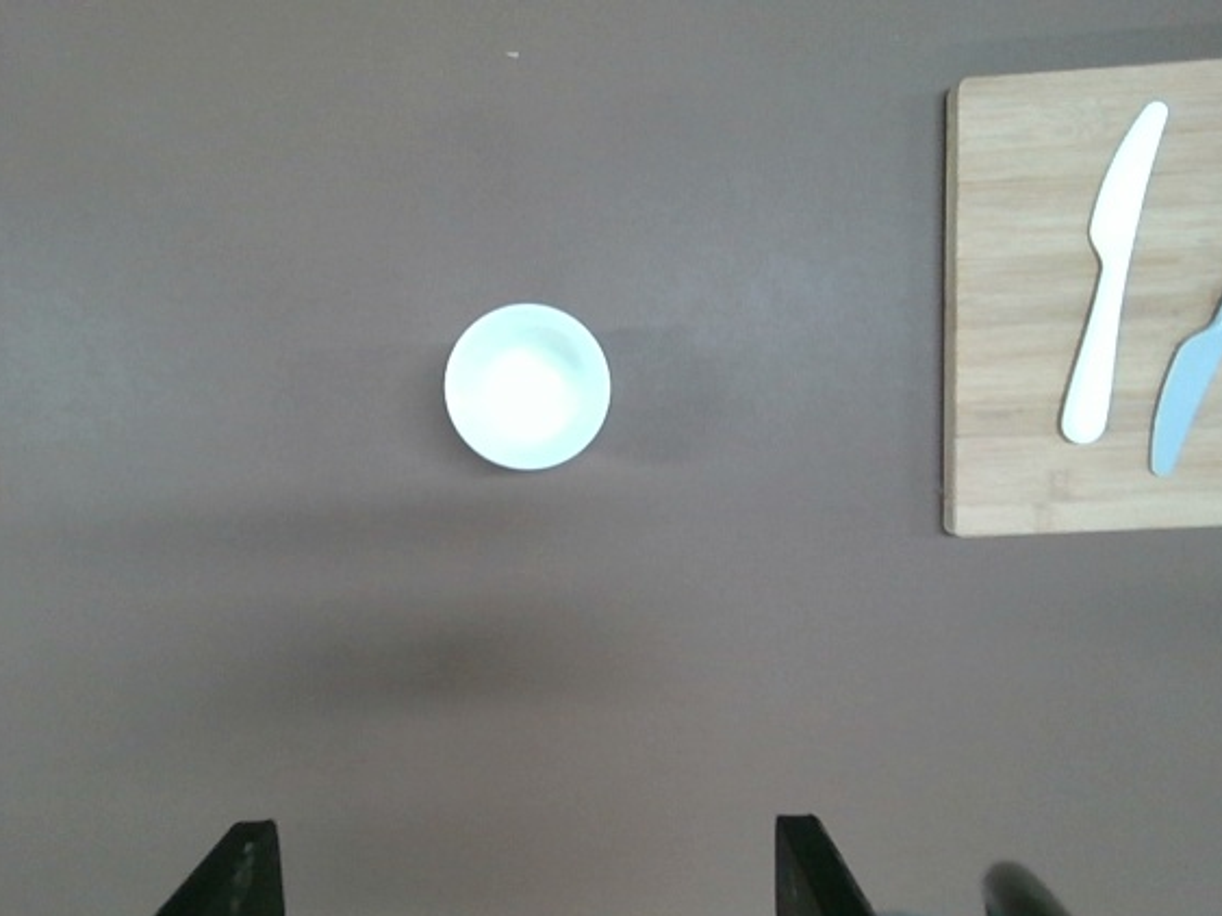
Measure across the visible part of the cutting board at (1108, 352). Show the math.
True size: about 23.7 cm
Edges: (1108, 70), (1108, 528)
Apparent size = 528 - 70 = 458 px
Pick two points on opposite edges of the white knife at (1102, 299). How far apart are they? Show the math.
True size: about 16.9 cm
Edges: (1075, 442), (1139, 114)
Apparent size = sqrt((1139 - 1075)^2 + (442 - 114)^2) = 334 px
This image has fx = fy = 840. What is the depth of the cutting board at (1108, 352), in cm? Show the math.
Depth = focal length * true size / apparent size = 840 * 23.7 / 458 = 43.5 cm
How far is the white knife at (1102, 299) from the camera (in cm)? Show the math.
Depth = focal length * true size / apparent size = 840 * 16.9 / 334 = 42.5 cm
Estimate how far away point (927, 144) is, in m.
0.444
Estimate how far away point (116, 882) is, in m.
0.522
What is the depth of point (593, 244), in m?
0.457
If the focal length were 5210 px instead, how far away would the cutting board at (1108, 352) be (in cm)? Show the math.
Depth = focal length * true size / apparent size = 5210 * 23.7 / 458 = 269.6 cm
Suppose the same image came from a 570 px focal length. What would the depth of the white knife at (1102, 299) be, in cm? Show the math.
Depth = focal length * true size / apparent size = 570 * 16.9 / 334 = 28.8 cm
